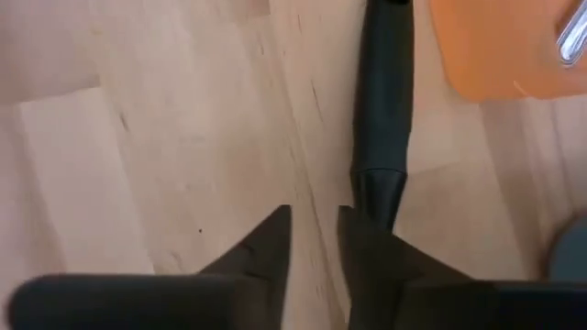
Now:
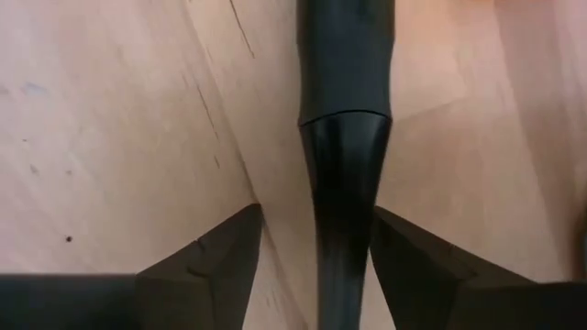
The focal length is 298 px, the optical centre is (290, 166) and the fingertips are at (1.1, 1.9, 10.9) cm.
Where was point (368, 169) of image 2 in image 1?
[392, 203]
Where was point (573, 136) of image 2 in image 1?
[538, 197]
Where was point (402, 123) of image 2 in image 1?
[414, 176]
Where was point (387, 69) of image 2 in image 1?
[406, 143]
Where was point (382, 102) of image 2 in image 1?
[401, 164]
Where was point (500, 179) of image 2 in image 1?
[483, 220]
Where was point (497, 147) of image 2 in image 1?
[481, 198]
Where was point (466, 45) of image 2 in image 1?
[460, 128]
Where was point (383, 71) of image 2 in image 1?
[403, 147]
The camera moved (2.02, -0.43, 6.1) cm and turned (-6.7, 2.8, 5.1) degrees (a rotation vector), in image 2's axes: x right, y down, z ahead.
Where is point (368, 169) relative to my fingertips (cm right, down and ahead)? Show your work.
Match in image 1: (392, 203)
Lens distortion: small
With the camera's turn undone = (392, 203) rotated by (6.7, -2.8, -5.1) degrees = (377, 159)
Disparity in y = 159 - 169 = -10 px
Pixels from centre = 159 - 166 = -7 px
Depth = (focal length × move down - pixels from centre × move ahead) / disparity = (298 × (-0.43) - (-7) × 6.1) / (-10) = (-128.14 - (-42.7)) / (-10) = -85.44 / (-10) = 8.5 cm
Right of the camera = (x - centre x) × depth / focal length = (368 - 290) × 8.5 / 298 = 2.2 cm
Down from the camera = (y - centre y) × depth / focal length = (169 - 166) × 8.5 / 298 = 0.1 cm
From the fingertips = (right, down, depth) - fingertips = (2.2, 0.1, 8.5) - (1.1, 1.9, 10.9) = (1.1, -1.8, -2.4) cm
Between the fingers? no
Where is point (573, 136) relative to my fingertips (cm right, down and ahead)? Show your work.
Match in image 1: (538, 197)
Lens distortion: small
With the camera's turn undone = (538, 197) rotated by (6.7, -2.8, -5.1) degrees = (514, 141)
Disparity in x = 514 - 573 = -59 px
Pixels from centre = 514 - 290 = 224 px
Depth = (focal length × move right - pixels from centre × move ahead) / disparity = (298 × 2.02 - 224 × 6.1) / (-59) = (601.96 - 1366.4) / (-59) = -764.44 / (-59) = 13.0 cm
Right of the camera ≈ 12.5 cm
Down from the camera ≈ -1.4 cm
From the fingertips = (right, down, depth) - fingertips = (12.5, -1.4, 13.0) - (1.1, 1.9, 10.9) = (11.4, -3.3, 2.1) cm
Between the fingers? no
